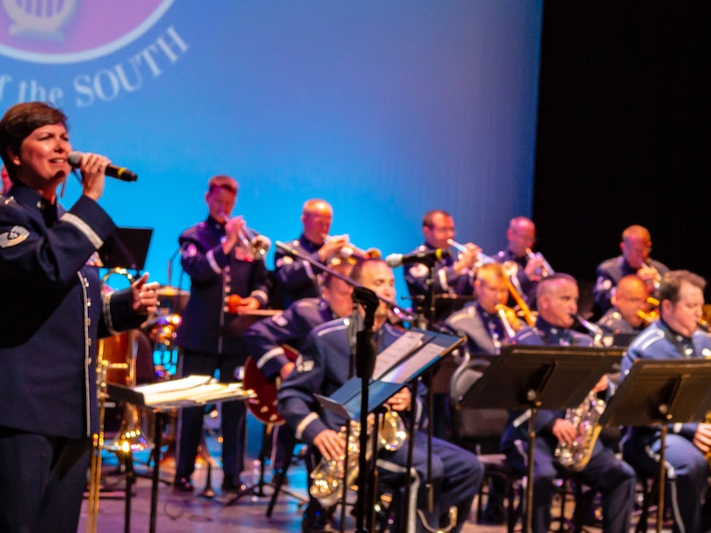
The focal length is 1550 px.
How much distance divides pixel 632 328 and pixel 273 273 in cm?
254

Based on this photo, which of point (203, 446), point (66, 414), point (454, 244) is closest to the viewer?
point (66, 414)

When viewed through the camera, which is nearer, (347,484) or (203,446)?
(347,484)

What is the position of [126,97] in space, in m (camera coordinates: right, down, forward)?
(-1.47, -1.10, 10.27)

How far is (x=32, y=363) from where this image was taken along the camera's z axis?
4.07 m

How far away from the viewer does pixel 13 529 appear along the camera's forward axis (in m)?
4.05

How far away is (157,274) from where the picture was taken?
10.8 metres

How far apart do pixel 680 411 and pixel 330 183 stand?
17.0 ft

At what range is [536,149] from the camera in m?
12.1

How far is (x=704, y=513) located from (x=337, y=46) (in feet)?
16.2

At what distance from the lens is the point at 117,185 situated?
10142 millimetres

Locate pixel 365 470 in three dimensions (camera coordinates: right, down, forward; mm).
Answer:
(28, 542, 4142)

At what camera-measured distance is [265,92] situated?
10773 mm

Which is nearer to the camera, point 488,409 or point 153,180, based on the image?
point 488,409

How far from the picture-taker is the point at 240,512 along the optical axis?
853cm

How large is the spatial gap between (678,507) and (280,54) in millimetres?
5039

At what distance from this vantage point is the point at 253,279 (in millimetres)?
9460

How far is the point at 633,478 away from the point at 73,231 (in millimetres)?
3505

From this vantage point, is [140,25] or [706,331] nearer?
[706,331]

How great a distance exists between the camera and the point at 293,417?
244 inches

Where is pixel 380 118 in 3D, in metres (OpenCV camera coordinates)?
(0.18, -1.07, 11.17)

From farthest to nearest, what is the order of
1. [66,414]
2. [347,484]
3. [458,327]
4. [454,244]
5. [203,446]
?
1. [454,244]
2. [203,446]
3. [458,327]
4. [347,484]
5. [66,414]

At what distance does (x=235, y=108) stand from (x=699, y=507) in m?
4.92
